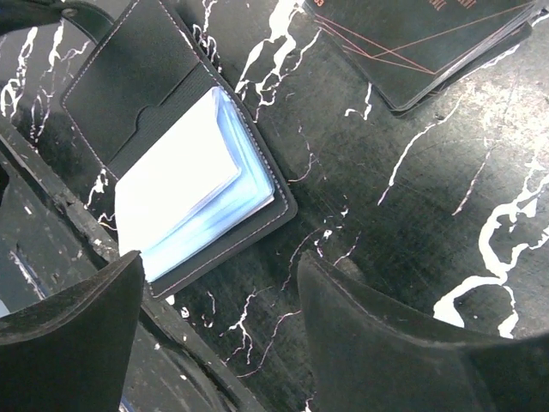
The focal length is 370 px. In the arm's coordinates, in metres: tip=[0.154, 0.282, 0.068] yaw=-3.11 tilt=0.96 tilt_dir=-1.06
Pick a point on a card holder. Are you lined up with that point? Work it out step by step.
Card holder: at (147, 75)
Going straight down, the gripper lands at: (278, 240)
Gap right in the picture ≈ -0.081 m
Gap up in the picture ≈ 0.096 m
Picture right, in the arm's axes = (cos(yaw), sin(yaw)) = (cos(-3.11), sin(-3.11)) = (-1.000, -0.032)
Picture up, in the arm's axes = (-sin(yaw), cos(yaw)) = (0.032, -1.000)
Move = gap right * picture right + gap up * picture up = -0.081 * (-1.000, -0.032) + 0.096 * (0.032, -1.000) = (0.084, -0.093) m
Target = tip + move = (0.154, 0.282) + (0.084, -0.093) = (0.238, 0.189) m
Distance to move = sqrt(0.084^2 + (-0.093)^2) = 0.125 m
Lined up (within 0.02 m)? 0.125 >= 0.02, so no
